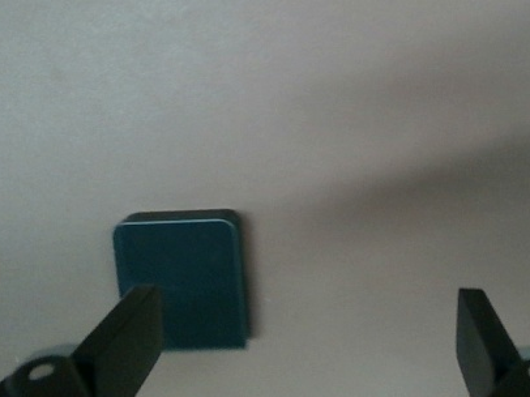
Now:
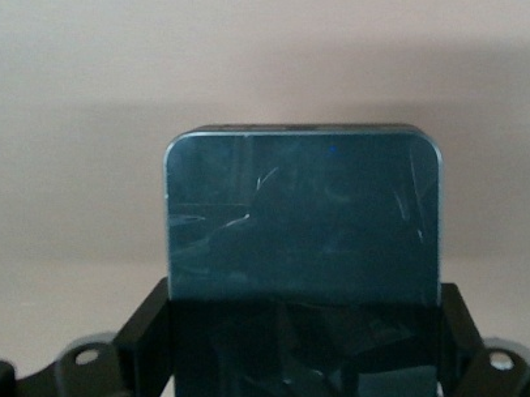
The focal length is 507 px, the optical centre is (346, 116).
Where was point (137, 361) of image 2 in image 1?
on the gripper
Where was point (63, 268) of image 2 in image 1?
[272, 256]
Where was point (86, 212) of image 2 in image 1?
[277, 196]
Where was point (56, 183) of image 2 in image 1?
[245, 179]
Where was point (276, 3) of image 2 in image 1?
out of view
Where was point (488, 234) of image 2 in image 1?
out of view
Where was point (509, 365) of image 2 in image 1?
on the gripper
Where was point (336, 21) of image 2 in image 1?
out of view
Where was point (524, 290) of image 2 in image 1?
out of view
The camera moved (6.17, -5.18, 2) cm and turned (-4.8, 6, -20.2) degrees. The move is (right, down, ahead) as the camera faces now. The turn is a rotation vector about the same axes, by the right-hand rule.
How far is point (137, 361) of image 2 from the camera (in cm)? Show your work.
Match in image 1: it moves with the camera, so can't triangulate
Depth by eye ≈ 11.8 cm
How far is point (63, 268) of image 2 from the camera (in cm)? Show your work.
Match in image 1: (272, 256)
Lens distortion: small
With the camera's turn undone = (272, 256) rotated by (4.8, -6, 20.2) degrees = (182, 172)
Shift in x = 182 - 63 = 119 px
Pixels from centre = 182 - 346 = -164 px
Depth = (focal length × move right - pixels from centre × move ahead) / shift = (507 × 6.17 - (-164) × 2) / 119 = (3128.19 - (-328)) / 119 = 3456.19 / 119 = 29.0 cm
